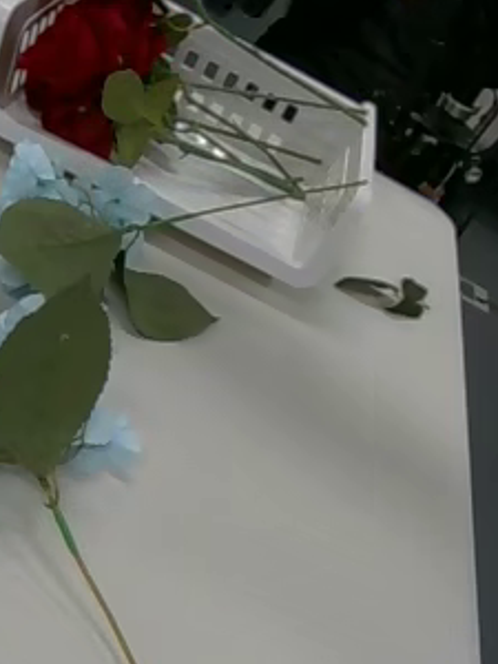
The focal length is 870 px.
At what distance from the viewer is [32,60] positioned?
29.78 inches

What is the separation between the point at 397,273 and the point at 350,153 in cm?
14.8

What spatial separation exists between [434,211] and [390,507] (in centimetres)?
60.0

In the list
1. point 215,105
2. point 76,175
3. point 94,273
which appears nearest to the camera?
point 94,273

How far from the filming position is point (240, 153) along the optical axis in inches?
38.21

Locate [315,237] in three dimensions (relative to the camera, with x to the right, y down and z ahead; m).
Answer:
(0.063, -0.090, 0.848)

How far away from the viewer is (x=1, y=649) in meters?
0.440

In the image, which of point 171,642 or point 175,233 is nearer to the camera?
point 171,642

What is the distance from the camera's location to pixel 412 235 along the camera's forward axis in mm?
1092

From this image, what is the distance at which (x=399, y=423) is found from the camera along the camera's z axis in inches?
30.28

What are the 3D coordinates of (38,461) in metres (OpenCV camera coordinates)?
(-0.123, 0.076, 0.497)

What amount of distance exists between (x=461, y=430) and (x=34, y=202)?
1.430 ft

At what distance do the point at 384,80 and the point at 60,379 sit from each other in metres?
0.829

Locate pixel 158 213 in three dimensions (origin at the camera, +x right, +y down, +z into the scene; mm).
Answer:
(-83, -107, 791)

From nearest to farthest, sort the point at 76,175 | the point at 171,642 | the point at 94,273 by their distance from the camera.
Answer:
the point at 171,642 < the point at 94,273 < the point at 76,175

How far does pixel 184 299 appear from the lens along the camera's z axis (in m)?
0.747

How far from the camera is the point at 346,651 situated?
550mm

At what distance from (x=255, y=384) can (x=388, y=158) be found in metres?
0.627

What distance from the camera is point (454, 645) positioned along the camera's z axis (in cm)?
60.0

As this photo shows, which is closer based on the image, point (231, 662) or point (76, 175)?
point (231, 662)

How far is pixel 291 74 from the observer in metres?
0.971

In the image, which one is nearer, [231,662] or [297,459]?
[231,662]

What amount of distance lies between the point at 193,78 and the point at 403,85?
32.2 centimetres
